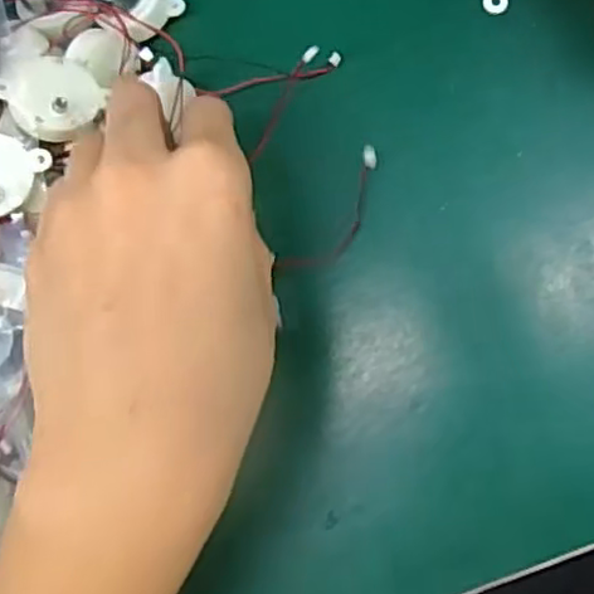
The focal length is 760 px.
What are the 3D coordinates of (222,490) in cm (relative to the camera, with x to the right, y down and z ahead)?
(-2.0, 5.2, 22.7)

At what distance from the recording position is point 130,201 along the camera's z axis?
0.226 metres

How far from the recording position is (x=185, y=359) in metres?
0.218

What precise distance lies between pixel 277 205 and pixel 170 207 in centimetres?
10.4

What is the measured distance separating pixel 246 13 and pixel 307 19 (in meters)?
0.027

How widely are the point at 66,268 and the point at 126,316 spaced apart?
28 millimetres

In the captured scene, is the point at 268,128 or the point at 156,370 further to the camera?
the point at 268,128

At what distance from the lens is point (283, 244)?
326 millimetres

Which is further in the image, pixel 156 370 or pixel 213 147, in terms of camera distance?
pixel 213 147

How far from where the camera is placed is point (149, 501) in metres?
0.214

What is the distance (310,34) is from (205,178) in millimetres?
124

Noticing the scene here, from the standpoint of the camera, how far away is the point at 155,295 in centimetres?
21.9

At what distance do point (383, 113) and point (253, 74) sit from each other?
2.29 inches

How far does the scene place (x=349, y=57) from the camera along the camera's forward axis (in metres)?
0.320

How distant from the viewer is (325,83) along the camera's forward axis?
1.052ft

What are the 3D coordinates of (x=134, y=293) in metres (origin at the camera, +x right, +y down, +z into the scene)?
(-0.044, -0.002, 0.218)

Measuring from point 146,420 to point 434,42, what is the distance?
203mm

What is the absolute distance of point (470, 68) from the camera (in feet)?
1.024

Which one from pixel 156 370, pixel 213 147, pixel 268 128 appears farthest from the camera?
pixel 268 128

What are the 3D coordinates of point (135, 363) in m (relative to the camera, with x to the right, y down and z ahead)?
(-0.042, 0.016, 0.213)

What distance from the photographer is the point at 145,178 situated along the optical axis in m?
0.229

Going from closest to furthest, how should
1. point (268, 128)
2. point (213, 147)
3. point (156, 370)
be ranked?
point (156, 370)
point (213, 147)
point (268, 128)
